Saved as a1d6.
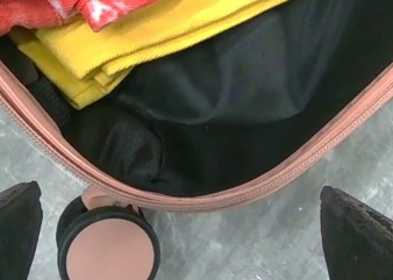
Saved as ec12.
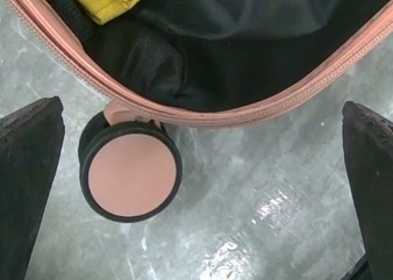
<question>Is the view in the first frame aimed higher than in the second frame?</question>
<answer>Yes.</answer>
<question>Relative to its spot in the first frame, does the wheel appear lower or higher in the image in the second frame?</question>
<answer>Higher.</answer>
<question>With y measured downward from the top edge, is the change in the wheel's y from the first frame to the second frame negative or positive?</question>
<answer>Negative.</answer>
